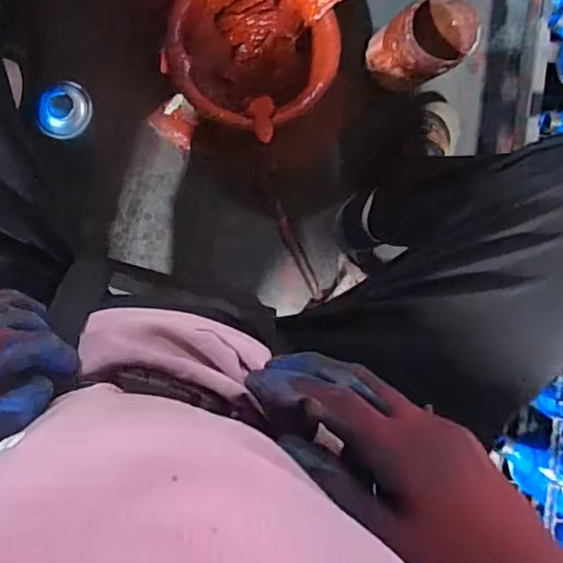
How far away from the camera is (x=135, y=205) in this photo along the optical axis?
740 millimetres

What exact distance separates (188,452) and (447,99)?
2.536 ft

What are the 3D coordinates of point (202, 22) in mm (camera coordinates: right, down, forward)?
(-110, -359, 705)

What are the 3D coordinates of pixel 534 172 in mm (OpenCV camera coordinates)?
(170, -80, 416)

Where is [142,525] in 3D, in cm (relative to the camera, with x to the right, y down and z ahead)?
(-4.9, 8.1, 19.1)

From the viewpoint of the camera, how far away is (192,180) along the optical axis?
2.666 ft

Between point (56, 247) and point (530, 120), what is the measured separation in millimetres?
629

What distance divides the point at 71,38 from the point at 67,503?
0.720m

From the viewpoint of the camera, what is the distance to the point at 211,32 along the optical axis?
711mm

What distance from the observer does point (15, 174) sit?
330 millimetres

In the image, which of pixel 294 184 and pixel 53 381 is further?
pixel 294 184

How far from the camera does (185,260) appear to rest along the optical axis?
0.826m

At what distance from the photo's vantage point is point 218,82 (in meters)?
0.737

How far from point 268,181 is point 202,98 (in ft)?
0.607

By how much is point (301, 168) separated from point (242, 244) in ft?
0.467

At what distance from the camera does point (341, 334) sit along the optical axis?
0.482 metres

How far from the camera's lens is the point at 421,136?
780 mm

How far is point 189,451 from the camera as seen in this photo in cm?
23.0

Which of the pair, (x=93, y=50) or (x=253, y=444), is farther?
(x=93, y=50)

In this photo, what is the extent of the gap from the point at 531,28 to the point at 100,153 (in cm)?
59.9
